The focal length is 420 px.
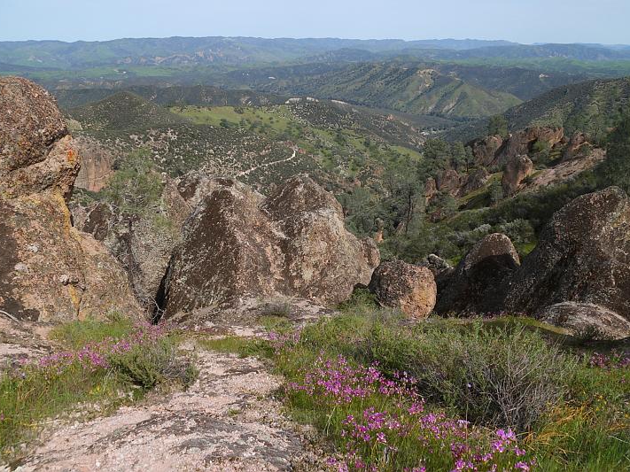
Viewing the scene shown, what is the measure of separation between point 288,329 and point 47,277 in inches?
328

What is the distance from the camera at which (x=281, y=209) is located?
27.1m

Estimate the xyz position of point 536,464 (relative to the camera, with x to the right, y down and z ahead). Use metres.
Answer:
(2.40, 2.48, 4.46)

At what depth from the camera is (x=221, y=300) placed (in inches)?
723

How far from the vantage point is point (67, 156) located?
56.0 feet

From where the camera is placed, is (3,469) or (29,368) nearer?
(3,469)

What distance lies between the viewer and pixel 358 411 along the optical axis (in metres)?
6.12

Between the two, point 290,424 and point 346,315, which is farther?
point 346,315

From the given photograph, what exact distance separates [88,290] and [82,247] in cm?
215

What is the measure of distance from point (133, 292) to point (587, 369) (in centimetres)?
1740

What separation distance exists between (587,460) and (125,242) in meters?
22.2

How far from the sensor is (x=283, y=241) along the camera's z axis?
22.4 m

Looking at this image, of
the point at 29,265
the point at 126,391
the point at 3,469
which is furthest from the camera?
the point at 29,265

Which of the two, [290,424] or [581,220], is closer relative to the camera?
[290,424]

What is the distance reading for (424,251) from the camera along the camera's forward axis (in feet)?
197

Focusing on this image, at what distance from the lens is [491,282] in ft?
77.1

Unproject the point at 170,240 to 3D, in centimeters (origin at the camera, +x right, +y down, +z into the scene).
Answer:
(-754, 23, 2210)

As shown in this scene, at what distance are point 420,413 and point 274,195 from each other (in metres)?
23.6

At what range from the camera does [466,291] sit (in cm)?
2393

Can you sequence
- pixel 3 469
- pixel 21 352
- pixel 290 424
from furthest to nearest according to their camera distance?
pixel 21 352 → pixel 290 424 → pixel 3 469

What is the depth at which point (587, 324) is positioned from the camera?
15128mm

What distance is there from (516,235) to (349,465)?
181 feet

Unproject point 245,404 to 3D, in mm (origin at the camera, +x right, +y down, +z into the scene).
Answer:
(-1165, 2847, 7107)
